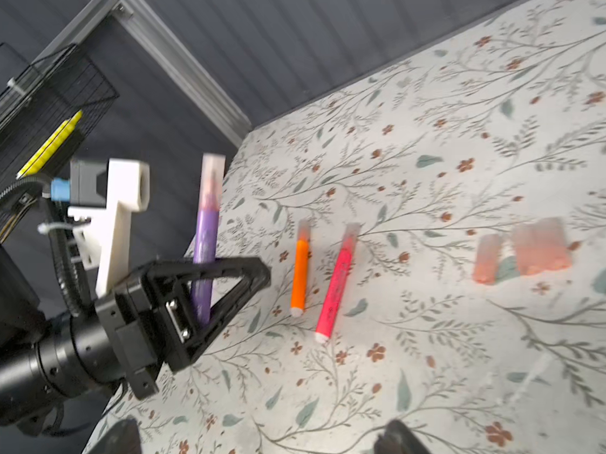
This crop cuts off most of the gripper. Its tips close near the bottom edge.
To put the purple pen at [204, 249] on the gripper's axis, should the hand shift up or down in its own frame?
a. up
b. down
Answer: b
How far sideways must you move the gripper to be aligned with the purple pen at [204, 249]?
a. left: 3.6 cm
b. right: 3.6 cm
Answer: a
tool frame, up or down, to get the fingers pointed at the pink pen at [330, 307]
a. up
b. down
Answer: b
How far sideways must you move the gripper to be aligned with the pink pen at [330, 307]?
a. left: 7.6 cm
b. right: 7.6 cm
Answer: b
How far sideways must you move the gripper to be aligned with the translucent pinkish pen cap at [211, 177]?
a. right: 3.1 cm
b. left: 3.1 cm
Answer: b
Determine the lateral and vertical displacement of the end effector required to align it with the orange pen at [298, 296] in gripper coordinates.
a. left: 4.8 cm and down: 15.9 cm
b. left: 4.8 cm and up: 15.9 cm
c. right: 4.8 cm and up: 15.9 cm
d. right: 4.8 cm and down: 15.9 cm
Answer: d
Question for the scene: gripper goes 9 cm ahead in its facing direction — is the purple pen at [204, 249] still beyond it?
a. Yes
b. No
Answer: a
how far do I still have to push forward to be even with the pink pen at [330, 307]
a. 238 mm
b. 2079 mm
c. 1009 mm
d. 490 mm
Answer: a
